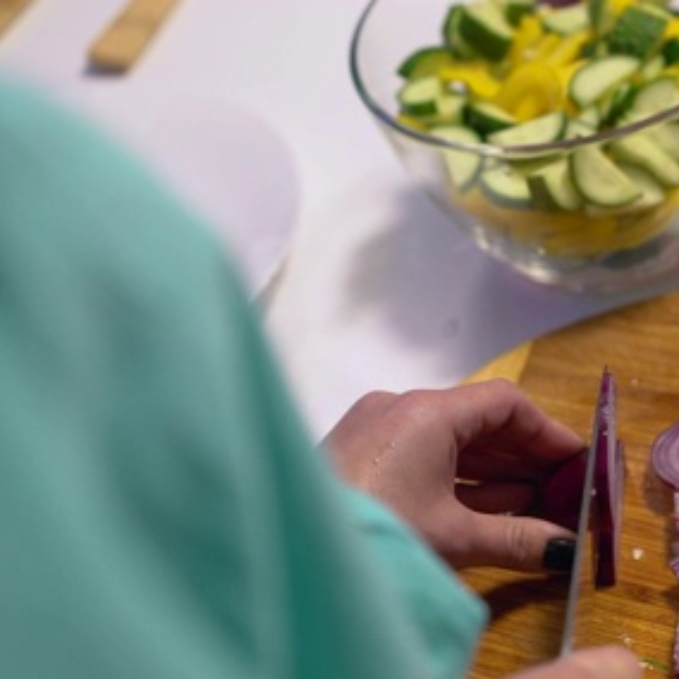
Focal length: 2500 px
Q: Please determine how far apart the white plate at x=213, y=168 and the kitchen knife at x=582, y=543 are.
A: 45.5 centimeters
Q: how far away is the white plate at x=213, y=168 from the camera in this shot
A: 143.8 centimeters
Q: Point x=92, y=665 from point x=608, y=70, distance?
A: 68.5 centimeters
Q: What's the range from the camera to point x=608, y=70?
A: 131.8 centimeters
